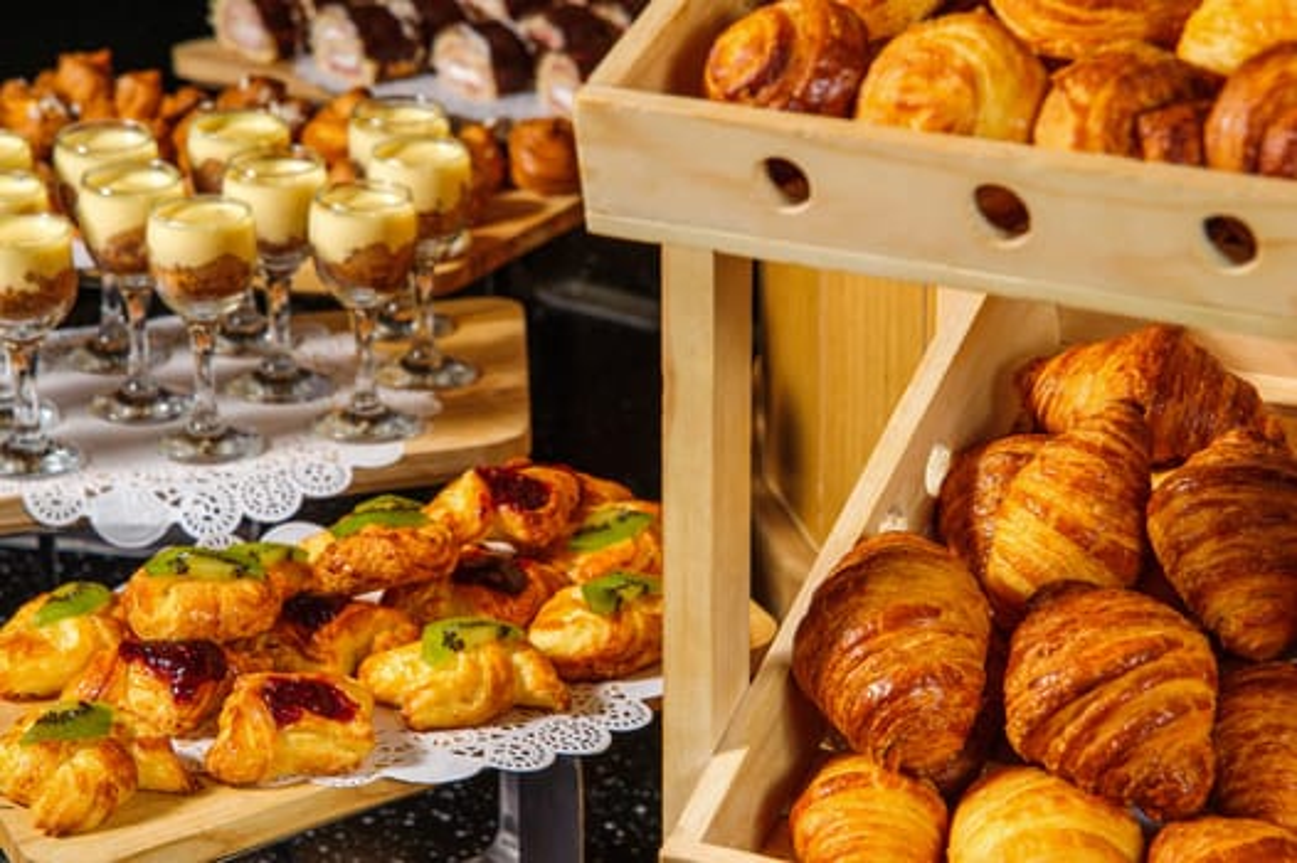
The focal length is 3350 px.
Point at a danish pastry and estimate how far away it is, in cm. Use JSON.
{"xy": [292, 728], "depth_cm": 124.0}
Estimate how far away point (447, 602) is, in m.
1.37
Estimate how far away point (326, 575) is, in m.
1.34
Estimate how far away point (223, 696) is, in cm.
129.1
